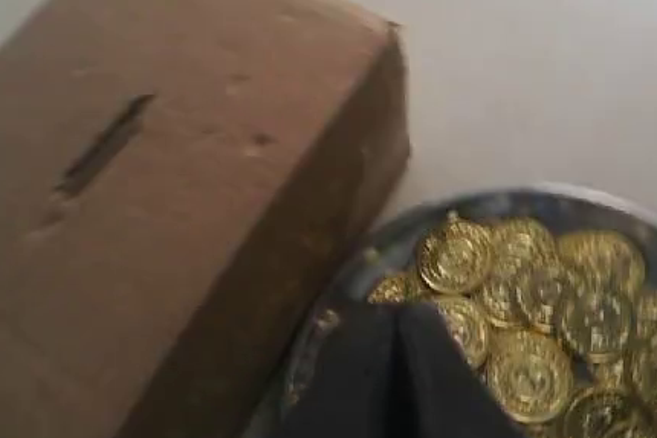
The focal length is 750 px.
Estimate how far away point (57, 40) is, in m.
0.281
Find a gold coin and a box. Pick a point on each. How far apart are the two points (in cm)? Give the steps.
Gold coin: pixel (527, 371), depth ≈ 30.1 cm
Box: pixel (138, 196), depth ≈ 24.8 cm
Difference in the image plane ≈ 15.5 cm
Depth difference = 30.1 - 24.8 = 5.3 cm
Total distance = √(difference in the image plane² + depth difference²) = √(15.5² + 5.3²) = 16.4 cm
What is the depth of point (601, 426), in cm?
28.9
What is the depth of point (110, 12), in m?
0.283
